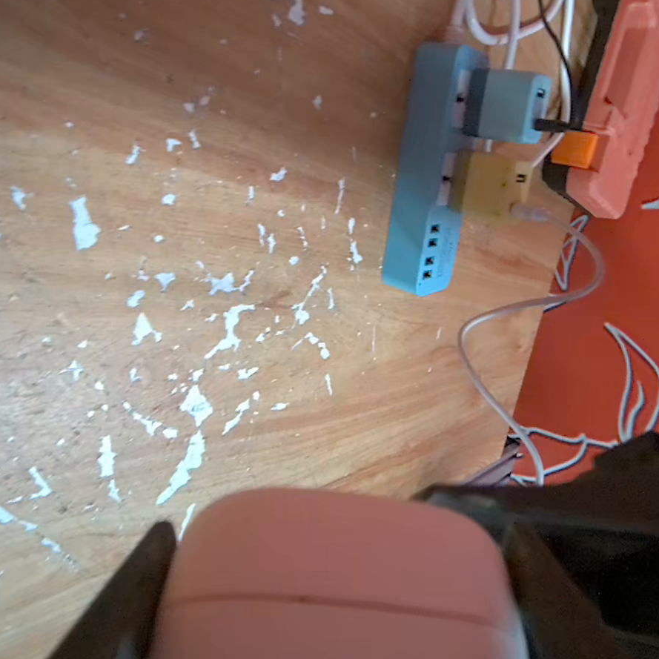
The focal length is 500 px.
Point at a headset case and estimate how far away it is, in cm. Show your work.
Pixel: (335, 598)
Edge pixels: (160, 606), (516, 606)
Span in the image = 516 - 160 = 356 px
Real span ≈ 5.1 cm
Distance = focal length * real span / span in the image = 500 * 5.1 / 356 = 7.2 cm
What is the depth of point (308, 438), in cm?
35.1
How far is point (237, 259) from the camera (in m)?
0.262
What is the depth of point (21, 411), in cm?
19.9
